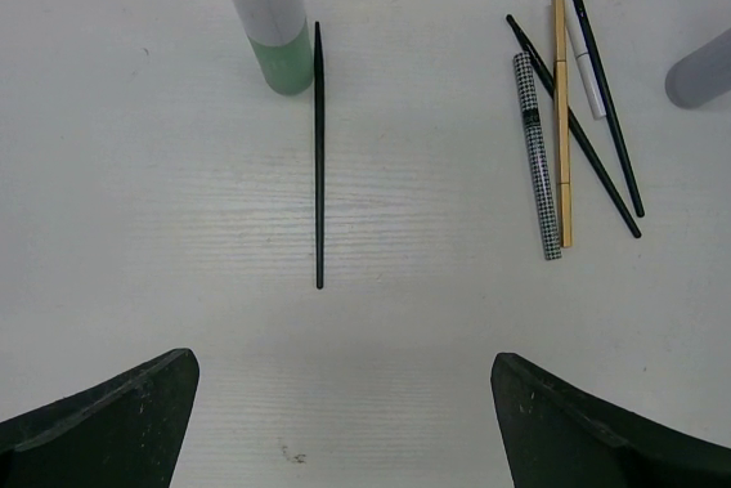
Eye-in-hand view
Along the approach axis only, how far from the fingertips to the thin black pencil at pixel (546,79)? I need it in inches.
8.8 inches

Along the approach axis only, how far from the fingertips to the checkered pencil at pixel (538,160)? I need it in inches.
7.2 inches

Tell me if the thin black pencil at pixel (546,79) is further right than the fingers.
yes

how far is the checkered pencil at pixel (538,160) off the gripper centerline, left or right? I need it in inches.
4.4 inches to the right

